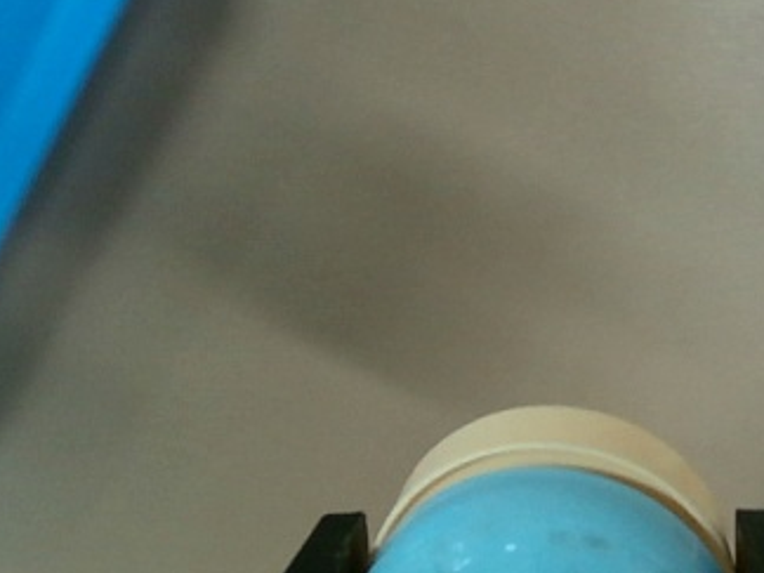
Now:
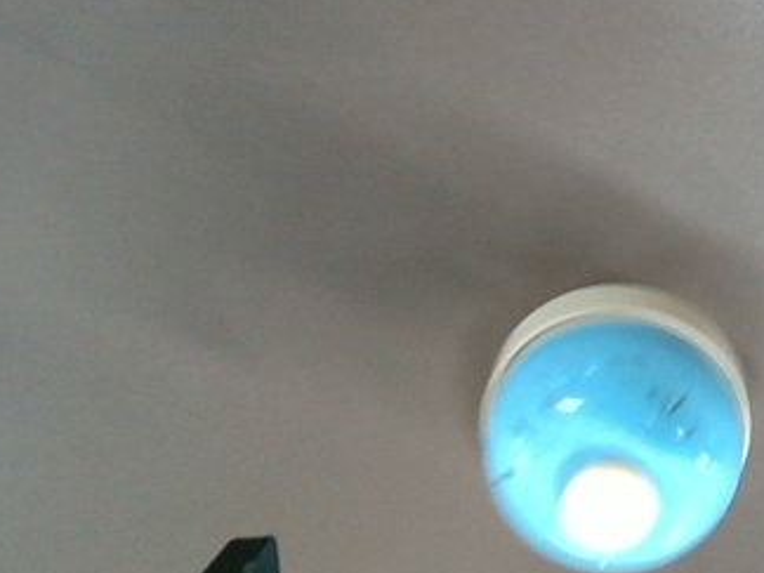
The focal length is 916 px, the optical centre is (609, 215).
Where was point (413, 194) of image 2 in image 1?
[543, 270]
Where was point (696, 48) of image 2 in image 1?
[750, 159]
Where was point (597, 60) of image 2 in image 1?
[679, 169]
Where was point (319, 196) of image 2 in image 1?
[472, 274]
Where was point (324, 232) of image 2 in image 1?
[475, 300]
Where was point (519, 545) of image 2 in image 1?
hidden
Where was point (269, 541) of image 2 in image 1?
on the gripper
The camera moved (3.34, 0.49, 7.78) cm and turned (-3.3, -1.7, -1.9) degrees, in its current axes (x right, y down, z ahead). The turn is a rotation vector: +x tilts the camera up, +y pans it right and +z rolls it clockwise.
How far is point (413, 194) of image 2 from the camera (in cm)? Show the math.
Match in image 1: (543, 270)
Lens distortion: small
With the camera's turn undone = (543, 270) rotated by (3.3, 1.7, 1.9) degrees = (569, 215)
Disparity in x = 569 - 413 = 156 px
Pixels from centre = 569 - 609 = -40 px
Depth = (focal length * move right - pixels from centre * move ahead) / disparity = (916 * 3.34 - (-40) * 7.78) / 156 = (3059.44 - (-311.2)) / 156 = 3370.64 / 156 = 21.6 cm
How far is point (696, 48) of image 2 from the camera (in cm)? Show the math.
Match in image 1: (750, 159)
Lens distortion: small
With the camera's turn undone = (750, 159) rotated by (3.3, 1.7, 1.9) degrees = (781, 111)
Disparity in x = 781 - 696 = 85 px
Pixels from centre = 781 - 609 = 172 px
Depth = (focal length * move right - pixels from centre * move ahead) / disparity = (916 * 3.34 - 172 * 7.78) / 85 = (3059.44 - 1338.16) / 85 = 1721.28 / 85 = 20.3 cm
